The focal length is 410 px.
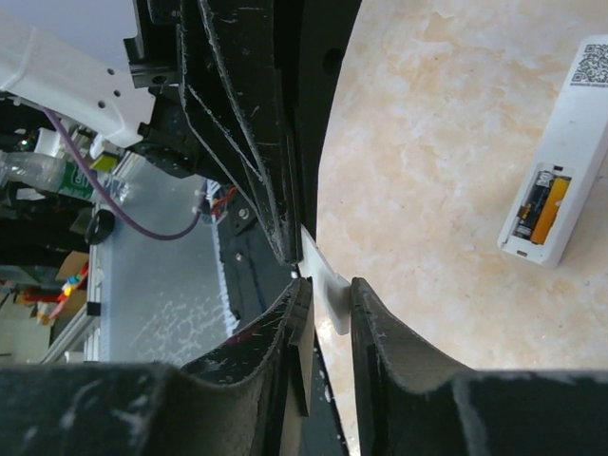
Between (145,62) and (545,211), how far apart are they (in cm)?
23.3

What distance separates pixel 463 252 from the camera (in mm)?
299

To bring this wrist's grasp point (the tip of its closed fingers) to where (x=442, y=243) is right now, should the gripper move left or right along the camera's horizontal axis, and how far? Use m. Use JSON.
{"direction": "right", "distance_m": 0.099}

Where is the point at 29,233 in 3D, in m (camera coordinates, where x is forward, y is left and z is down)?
(2.728, 1.718, 0.033)

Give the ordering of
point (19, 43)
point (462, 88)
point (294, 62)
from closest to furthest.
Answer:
point (294, 62)
point (462, 88)
point (19, 43)

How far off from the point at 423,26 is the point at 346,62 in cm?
10.0

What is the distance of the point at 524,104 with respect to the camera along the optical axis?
11.42 inches

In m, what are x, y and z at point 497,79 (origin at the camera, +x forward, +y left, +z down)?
(0.312, -0.153, -0.118)

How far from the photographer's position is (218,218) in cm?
57.6

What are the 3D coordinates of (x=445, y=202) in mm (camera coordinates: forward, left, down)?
(321, -114, -20)

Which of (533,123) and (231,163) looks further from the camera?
(533,123)

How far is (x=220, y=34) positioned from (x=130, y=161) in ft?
2.89

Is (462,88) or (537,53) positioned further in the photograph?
(462,88)

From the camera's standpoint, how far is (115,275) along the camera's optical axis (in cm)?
81.4

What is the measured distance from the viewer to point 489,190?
29.5 cm

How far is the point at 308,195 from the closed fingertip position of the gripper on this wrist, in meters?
0.04

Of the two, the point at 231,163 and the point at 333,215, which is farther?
the point at 333,215

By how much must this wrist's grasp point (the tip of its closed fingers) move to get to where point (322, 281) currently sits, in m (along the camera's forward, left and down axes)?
(0.003, 0.002, -0.002)

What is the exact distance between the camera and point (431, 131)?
34.9 centimetres

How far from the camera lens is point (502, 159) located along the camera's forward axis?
293 millimetres

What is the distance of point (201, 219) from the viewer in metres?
0.61

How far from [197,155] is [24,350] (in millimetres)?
4983

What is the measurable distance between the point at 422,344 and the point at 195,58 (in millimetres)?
121

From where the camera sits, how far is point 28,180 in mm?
786

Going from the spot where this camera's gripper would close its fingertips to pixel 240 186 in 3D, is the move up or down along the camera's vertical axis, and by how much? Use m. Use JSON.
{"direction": "up", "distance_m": 0.039}

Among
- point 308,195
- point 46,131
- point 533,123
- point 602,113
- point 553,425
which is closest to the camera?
point 553,425

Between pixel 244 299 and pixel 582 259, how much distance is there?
346 millimetres
